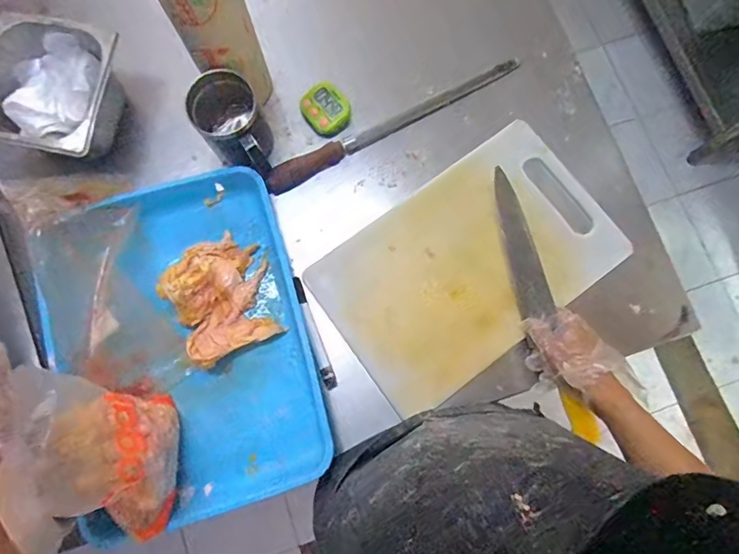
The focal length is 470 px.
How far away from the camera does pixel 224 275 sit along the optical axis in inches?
24.11

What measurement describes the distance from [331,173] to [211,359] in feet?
0.995

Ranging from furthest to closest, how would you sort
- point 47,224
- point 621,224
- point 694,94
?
point 694,94 → point 621,224 → point 47,224

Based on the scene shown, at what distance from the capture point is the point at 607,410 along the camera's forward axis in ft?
1.648

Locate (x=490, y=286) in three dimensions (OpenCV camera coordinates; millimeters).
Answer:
(167, 14, 648)

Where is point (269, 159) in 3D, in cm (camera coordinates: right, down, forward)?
(-14.6, -17.2, 69.2)

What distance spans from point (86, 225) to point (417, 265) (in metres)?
0.429

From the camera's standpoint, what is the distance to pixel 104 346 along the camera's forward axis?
1.949 ft

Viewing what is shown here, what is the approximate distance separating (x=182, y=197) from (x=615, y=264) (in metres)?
0.597

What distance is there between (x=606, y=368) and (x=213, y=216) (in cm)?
53.4

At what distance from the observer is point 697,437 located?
4.500 ft

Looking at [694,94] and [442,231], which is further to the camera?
[694,94]

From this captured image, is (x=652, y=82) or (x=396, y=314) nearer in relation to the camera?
(x=396, y=314)

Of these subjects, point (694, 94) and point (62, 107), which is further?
point (694, 94)

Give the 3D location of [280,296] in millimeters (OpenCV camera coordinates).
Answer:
(-119, 26, 627)

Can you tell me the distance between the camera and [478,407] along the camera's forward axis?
1.845ft

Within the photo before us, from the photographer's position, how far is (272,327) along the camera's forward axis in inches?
23.75

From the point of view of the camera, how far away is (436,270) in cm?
65.2

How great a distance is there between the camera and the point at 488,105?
71.7 cm

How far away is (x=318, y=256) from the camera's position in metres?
0.653

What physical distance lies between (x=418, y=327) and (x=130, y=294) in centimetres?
38.1

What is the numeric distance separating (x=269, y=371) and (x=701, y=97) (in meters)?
1.580

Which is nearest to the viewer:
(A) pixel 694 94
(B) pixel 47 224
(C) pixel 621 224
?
(B) pixel 47 224
